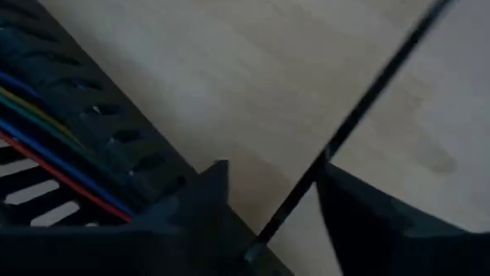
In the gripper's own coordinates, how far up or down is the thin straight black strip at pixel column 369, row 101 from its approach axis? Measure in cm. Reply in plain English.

The gripper's vertical error to the thin straight black strip at pixel column 369, row 101, expressed in its own frame, is 2.3 cm up.

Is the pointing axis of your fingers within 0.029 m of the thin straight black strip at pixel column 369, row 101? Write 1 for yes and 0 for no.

0

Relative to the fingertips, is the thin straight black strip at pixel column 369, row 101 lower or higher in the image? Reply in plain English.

In the image, the thin straight black strip at pixel column 369, row 101 appears higher than the fingertips.

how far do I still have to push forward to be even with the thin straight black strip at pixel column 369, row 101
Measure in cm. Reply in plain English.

Along where the gripper points, the separation between its tips and the thin straight black strip at pixel column 369, row 101 is 2.6 cm.

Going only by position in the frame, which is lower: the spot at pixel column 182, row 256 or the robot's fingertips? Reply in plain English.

The spot at pixel column 182, row 256 is lower in the frame.

